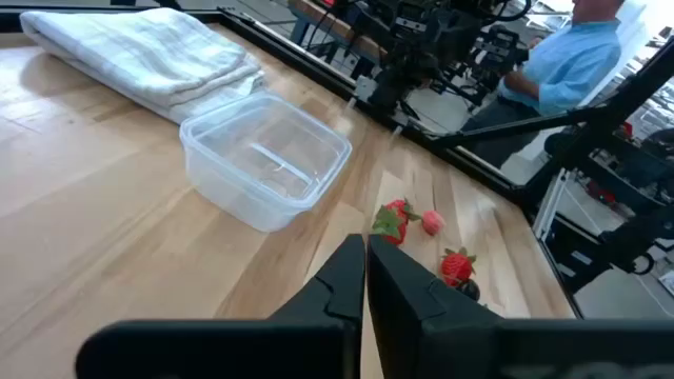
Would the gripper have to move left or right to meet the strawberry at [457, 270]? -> Right.
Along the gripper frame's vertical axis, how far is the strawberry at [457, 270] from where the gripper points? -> Down: 147 mm.
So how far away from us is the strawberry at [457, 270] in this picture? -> 365 mm.
